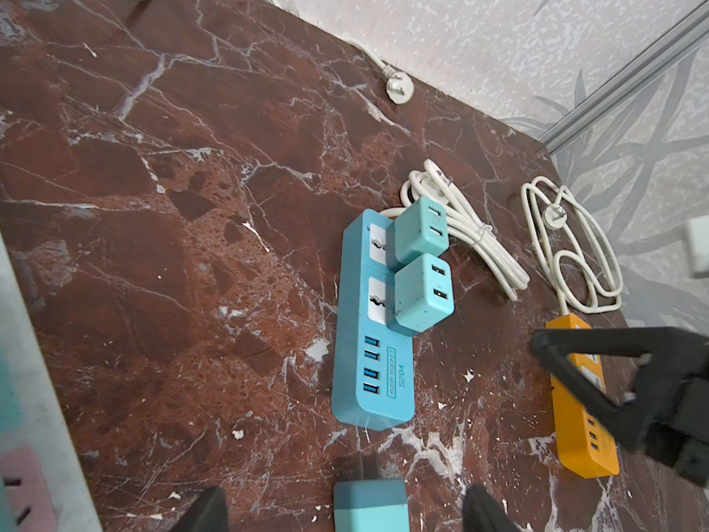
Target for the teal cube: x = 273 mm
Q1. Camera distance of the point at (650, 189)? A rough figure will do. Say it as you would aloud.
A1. Sixty-seven centimetres.

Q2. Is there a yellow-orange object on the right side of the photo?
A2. Yes, there is.

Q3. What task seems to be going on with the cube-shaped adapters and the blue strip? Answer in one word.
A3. plugging

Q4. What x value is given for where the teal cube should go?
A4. 273 mm

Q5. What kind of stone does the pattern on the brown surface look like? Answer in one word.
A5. marble

